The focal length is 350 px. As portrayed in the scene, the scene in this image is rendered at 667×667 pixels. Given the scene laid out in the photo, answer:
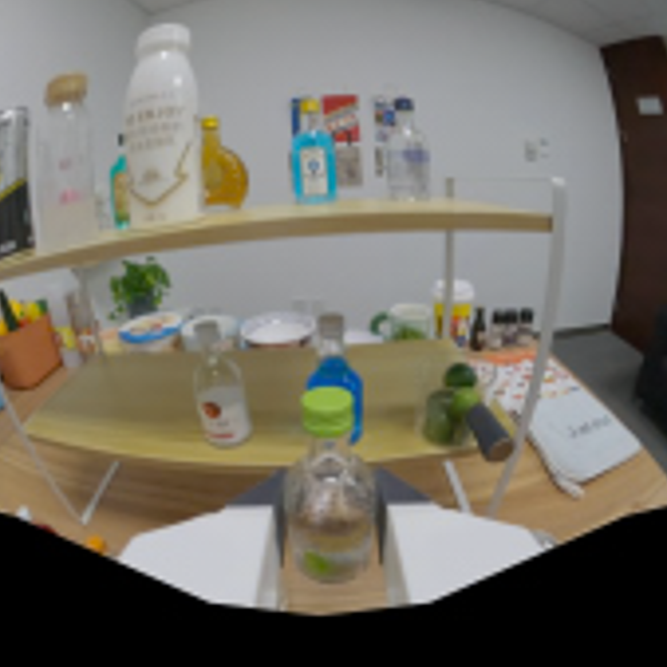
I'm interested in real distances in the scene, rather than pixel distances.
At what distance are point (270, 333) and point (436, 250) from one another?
5.269ft

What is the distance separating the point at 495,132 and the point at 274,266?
164.7 cm

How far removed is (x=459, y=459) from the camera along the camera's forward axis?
42.7 cm

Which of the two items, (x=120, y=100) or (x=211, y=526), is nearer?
(x=211, y=526)

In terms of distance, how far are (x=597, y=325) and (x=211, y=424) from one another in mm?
3098

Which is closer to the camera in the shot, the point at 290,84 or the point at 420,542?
the point at 420,542

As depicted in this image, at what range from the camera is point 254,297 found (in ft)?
6.82

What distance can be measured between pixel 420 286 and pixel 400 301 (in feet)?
0.52

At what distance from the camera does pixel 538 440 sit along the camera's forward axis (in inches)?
16.02

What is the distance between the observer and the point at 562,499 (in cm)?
32.2

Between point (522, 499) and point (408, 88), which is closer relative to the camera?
point (522, 499)

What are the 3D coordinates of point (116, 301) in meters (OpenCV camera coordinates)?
(-0.948, -0.122, 1.294)

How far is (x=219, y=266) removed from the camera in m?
1.99

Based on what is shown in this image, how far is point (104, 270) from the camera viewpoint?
1.41 metres

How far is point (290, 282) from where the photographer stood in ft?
6.72

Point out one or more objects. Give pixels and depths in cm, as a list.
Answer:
- blue bottle (337, 376): 23.3 cm
- small green-capped bottle (329, 503): 10.1 cm
- top shelf (372, 222): 17.1 cm

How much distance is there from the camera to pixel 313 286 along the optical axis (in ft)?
6.78

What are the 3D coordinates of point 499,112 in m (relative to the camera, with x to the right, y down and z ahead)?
(1.077, -1.370, 1.660)
